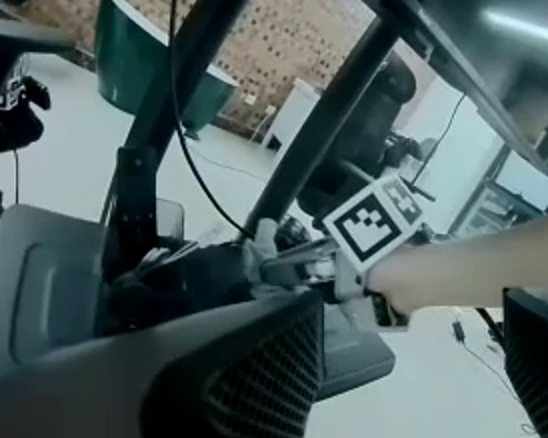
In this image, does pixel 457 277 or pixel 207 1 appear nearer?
pixel 457 277

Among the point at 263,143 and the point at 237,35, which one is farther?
the point at 263,143

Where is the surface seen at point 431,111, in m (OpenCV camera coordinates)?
(1.768, -1.254, 3.044)

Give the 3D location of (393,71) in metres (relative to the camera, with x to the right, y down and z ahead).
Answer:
(0.514, -0.693, 1.227)

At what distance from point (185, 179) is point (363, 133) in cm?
118.9

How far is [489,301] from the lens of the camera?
23.8 cm

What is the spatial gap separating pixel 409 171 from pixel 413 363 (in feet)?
8.138

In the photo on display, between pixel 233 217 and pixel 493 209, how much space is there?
2893mm

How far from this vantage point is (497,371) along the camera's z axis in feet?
4.736

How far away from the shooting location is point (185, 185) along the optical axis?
77.53 inches

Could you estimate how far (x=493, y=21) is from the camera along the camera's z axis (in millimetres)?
229

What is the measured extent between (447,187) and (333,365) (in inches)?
134.01

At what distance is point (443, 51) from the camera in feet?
0.803

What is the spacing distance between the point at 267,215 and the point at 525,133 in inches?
18.43

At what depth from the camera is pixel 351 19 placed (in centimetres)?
281.5

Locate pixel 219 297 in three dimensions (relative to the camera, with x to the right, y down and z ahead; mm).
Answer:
(-68, 94, 400)

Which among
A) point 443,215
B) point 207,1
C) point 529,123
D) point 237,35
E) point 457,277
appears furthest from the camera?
point 443,215

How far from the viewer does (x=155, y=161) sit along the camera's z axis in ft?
1.006

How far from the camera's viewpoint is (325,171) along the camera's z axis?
1.123m

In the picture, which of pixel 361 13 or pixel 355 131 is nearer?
pixel 355 131

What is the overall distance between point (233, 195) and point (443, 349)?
1617 mm

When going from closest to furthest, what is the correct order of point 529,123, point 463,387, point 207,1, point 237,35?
point 207,1 → point 529,123 → point 463,387 → point 237,35

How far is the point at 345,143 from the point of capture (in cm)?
127.6
